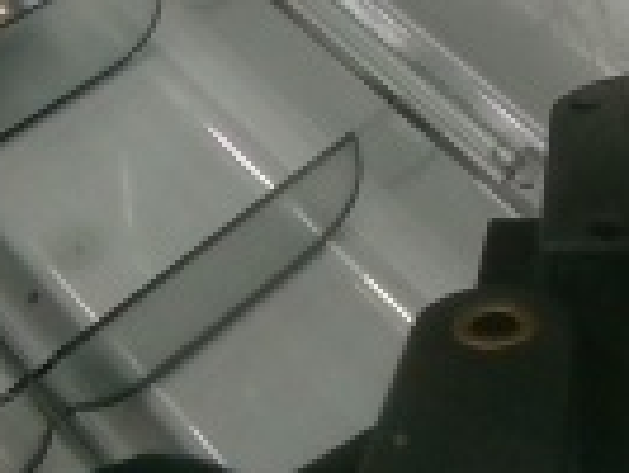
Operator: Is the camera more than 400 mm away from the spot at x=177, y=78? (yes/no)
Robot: No.
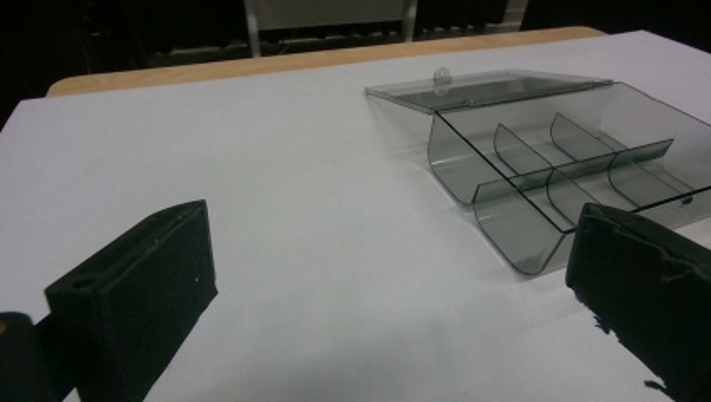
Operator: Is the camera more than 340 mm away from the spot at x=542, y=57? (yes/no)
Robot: Yes.
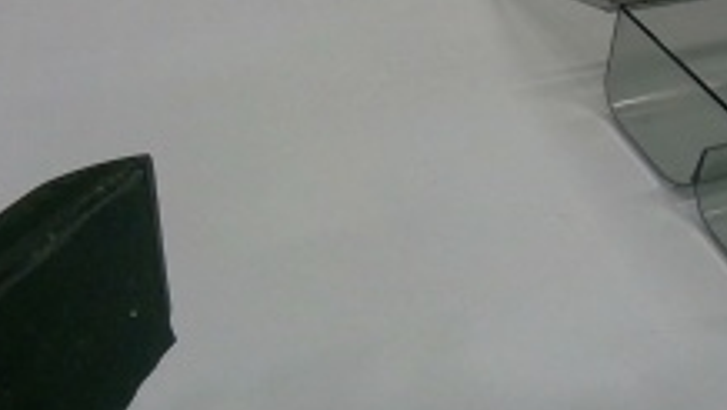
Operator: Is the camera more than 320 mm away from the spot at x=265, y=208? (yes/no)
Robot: No.
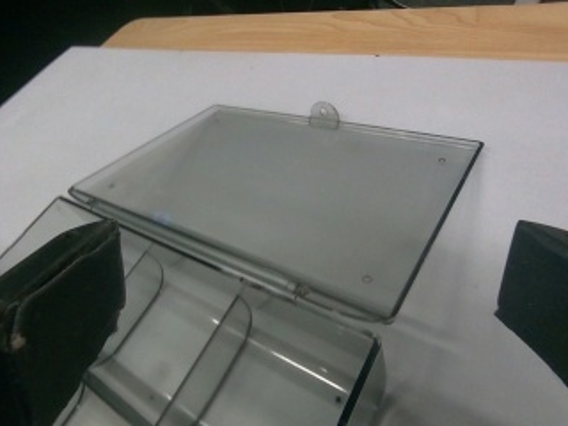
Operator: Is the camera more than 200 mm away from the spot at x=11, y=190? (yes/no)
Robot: Yes.
